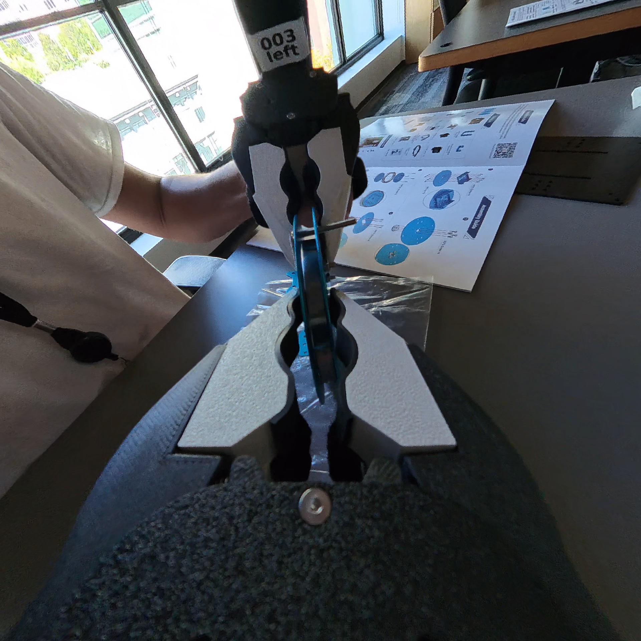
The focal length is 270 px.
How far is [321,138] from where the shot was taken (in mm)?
188

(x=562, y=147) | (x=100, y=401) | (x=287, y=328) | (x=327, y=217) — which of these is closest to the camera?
(x=287, y=328)

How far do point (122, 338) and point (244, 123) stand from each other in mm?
242

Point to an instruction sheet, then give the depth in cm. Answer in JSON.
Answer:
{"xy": [451, 194], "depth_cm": 31.8}

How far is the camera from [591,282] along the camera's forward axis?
20.5cm

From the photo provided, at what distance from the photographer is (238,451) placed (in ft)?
0.207

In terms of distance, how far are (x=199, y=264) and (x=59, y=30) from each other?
164.9cm

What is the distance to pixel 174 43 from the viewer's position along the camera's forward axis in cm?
163.3

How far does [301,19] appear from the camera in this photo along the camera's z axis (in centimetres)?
17.1

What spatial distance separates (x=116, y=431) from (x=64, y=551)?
0.079 m

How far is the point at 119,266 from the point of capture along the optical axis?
29.0 cm

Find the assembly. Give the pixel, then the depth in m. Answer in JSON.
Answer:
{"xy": [312, 329], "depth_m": 0.121}

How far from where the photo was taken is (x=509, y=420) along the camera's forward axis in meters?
0.163

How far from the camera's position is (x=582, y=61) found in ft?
2.151

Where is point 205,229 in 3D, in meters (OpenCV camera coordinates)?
(-0.171, -0.135, 0.398)

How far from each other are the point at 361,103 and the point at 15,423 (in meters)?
3.972

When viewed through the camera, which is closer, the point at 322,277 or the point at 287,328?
the point at 287,328

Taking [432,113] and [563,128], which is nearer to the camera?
[563,128]

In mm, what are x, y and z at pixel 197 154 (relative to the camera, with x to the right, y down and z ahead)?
(-837, -1135, 1834)
